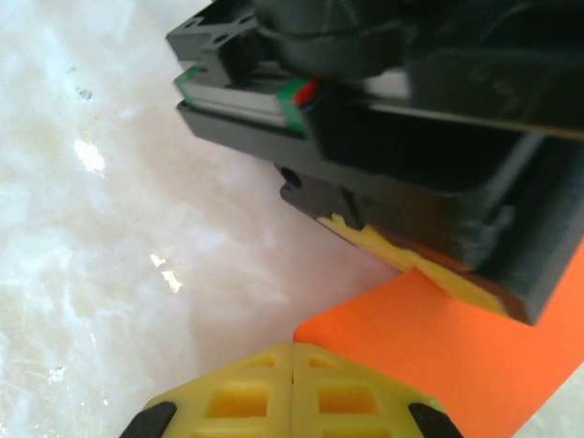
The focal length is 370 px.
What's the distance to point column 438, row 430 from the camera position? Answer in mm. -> ~55 mm
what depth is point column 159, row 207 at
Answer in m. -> ~0.129 m
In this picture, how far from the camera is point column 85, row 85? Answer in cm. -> ~13.2 cm
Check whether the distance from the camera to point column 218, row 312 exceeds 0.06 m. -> Yep
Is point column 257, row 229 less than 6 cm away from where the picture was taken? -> Nope
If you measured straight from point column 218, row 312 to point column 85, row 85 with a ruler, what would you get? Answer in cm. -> ~9.4 cm
